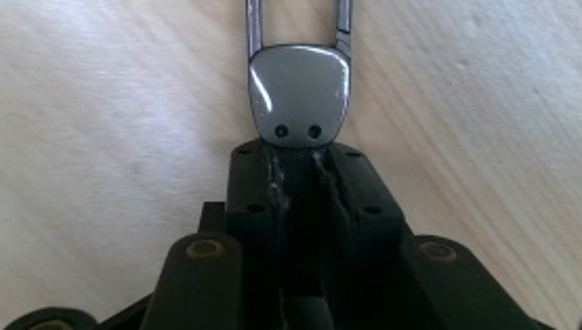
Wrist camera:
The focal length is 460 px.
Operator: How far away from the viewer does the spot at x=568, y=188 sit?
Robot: 11.2 centimeters.
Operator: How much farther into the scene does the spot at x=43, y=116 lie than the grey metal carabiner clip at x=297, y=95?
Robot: 2.0 centimeters.
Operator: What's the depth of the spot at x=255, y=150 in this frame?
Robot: 8.8 centimeters.
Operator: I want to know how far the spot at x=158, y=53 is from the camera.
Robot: 9.8 centimeters.
